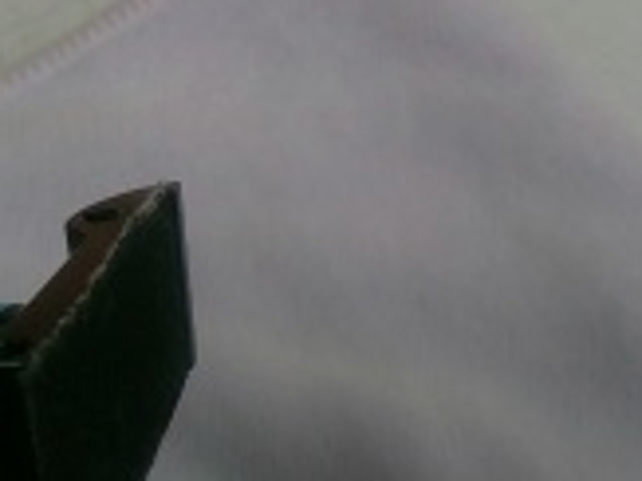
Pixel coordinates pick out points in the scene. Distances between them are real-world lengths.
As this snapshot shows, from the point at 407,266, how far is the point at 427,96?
0.040 meters

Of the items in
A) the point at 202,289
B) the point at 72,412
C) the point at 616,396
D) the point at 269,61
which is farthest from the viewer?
the point at 269,61

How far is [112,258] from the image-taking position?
0.286 feet

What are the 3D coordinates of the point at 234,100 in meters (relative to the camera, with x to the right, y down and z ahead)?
(-0.018, -0.031, 0.187)

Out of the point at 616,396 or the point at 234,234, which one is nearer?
the point at 616,396

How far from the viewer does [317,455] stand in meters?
0.151

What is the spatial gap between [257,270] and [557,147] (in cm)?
6.5

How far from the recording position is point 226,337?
0.163m

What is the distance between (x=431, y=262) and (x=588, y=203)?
3.3 cm

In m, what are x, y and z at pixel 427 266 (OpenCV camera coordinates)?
(0.021, 0.005, 0.164)

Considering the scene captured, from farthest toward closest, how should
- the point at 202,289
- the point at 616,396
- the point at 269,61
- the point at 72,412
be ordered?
the point at 269,61
the point at 202,289
the point at 616,396
the point at 72,412

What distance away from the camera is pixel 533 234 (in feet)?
0.537

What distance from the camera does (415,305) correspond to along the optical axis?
0.161 metres

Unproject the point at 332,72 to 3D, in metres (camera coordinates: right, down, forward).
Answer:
(0.003, -0.037, 0.187)

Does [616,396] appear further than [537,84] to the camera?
No

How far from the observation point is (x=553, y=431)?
147mm

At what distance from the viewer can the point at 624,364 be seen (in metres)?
0.150

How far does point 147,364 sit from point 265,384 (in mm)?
65

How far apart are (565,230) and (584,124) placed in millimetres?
25

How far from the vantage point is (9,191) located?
0.185 m

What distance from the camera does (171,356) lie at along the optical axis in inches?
4.20

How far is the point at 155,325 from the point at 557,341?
0.083 m

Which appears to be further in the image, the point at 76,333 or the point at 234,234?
the point at 234,234
